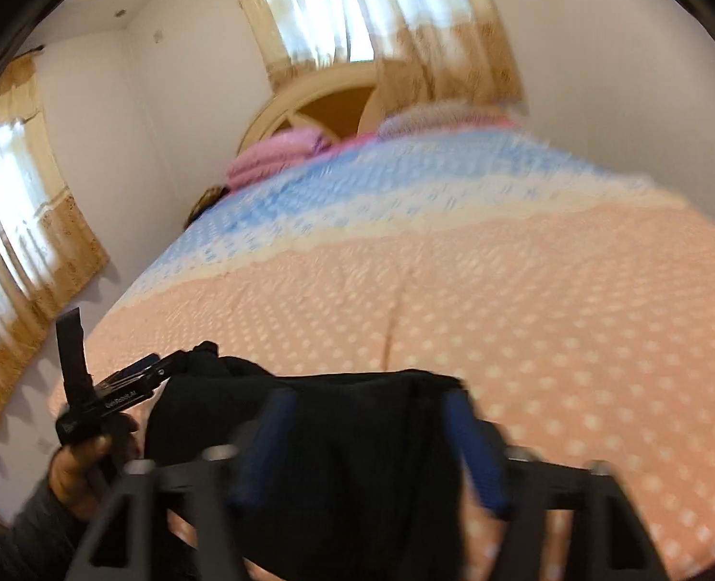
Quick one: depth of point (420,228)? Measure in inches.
16.8 inches
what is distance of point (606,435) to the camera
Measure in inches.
4.1 inches
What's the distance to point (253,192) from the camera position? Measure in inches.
48.8 inches
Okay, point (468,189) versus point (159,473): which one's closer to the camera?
point (159,473)
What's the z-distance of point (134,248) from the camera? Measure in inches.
63.2 inches
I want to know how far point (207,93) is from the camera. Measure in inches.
63.0 inches
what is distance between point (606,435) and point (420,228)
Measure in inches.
14.5 inches
